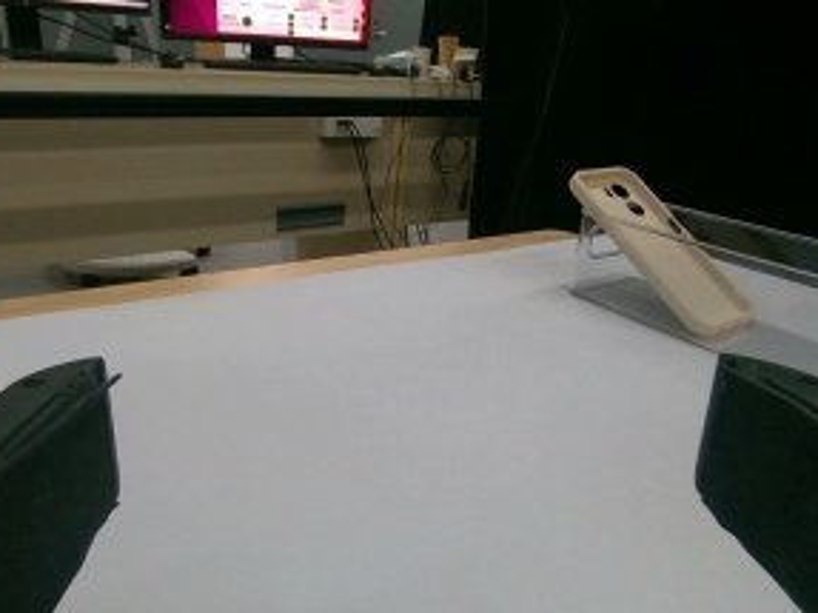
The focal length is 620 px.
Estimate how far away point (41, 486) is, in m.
0.072
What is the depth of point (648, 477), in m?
0.296
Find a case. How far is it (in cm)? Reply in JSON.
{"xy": [659, 255], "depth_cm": 47.8}
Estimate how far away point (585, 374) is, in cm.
39.1
